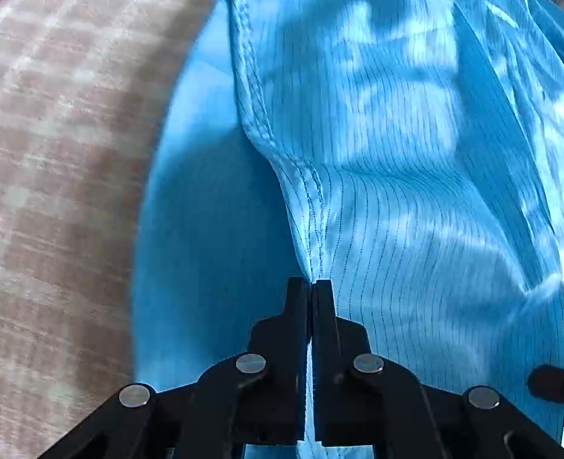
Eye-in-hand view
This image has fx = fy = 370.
Work out how far the large light-blue pinstriped garment located at (425, 151) is from the camera's viewpoint. (in centimeters) ~21.8 centimetres
the point at (219, 271) vs the point at (484, 227), which is further away The point at (484, 227)
The point at (127, 454) nearer to the lens than the point at (0, 181)? Yes or no? Yes
Work out how far the point at (561, 361) is from the camera's viewpoint. (in centimeters) ~16.2 centimetres
